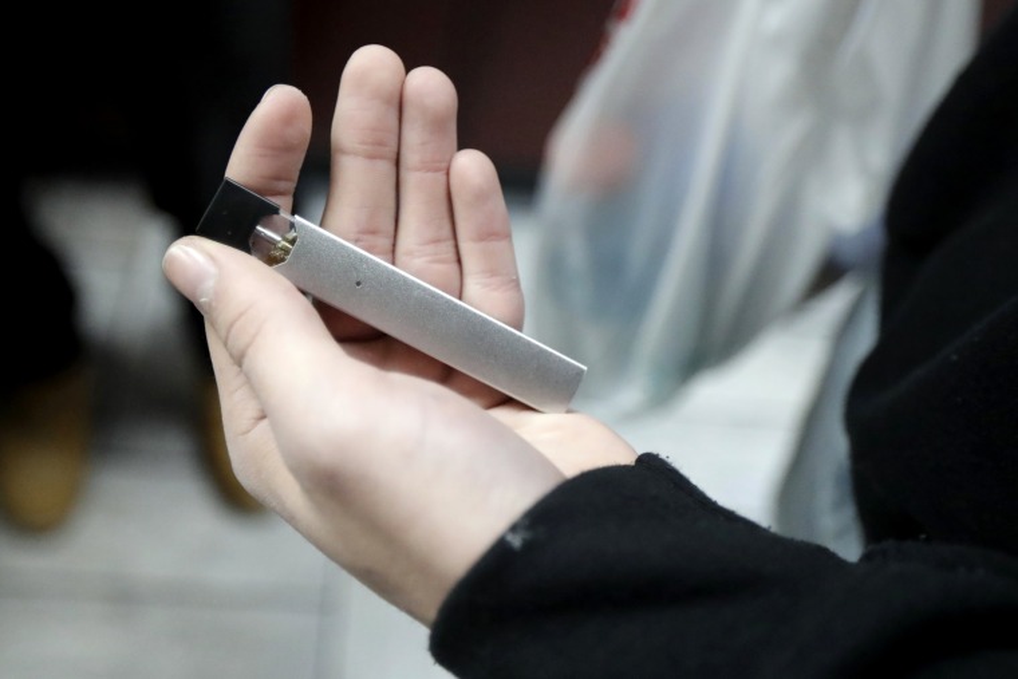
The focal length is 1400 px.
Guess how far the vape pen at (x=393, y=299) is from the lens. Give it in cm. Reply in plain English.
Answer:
The distance between the lens and the vape pen at (x=393, y=299) is 31.5cm.
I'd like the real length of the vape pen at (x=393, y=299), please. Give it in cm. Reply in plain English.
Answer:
The object referred to as the vape pen at (x=393, y=299) is roughly 9.2cm long.
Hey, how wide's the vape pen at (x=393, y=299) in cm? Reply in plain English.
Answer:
Side to side, the width of the vape pen at (x=393, y=299) is about 1.3cm.
